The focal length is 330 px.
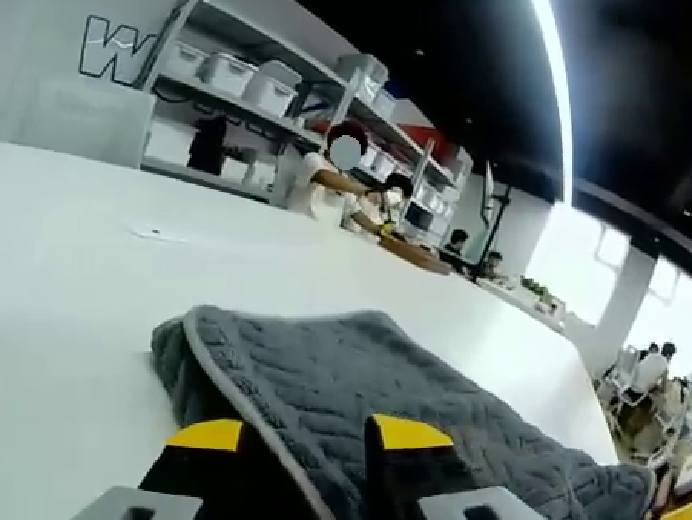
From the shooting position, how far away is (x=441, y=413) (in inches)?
7.38

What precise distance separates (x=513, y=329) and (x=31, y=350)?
1.042m

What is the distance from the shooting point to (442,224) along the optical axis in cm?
474.8

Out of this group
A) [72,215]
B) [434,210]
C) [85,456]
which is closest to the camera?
[85,456]

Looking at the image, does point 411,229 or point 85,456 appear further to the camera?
point 411,229

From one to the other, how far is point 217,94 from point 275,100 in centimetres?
43.9

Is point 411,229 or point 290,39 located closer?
point 290,39

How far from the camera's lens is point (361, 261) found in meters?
0.806

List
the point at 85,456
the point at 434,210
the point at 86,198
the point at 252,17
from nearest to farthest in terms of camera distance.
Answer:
the point at 85,456
the point at 86,198
the point at 252,17
the point at 434,210

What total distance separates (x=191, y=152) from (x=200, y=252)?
211.1cm

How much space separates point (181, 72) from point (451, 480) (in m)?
2.305

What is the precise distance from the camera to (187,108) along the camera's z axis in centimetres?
217.0

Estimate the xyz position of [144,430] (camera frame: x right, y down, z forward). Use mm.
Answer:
(-85, 74, 106)

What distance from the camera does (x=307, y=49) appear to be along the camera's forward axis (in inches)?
104.39

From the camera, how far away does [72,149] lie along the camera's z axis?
0.682m

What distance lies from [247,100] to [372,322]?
2.181 meters

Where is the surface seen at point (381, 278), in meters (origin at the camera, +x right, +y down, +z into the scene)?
(0.077, 0.040, 0.709)

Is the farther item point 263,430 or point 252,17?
point 252,17

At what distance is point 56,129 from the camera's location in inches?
24.24

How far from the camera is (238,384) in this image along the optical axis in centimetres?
12.0

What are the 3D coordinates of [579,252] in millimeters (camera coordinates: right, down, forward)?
(3911, -179, 4385)

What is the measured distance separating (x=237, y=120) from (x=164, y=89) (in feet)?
2.358

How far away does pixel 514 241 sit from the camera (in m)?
5.011
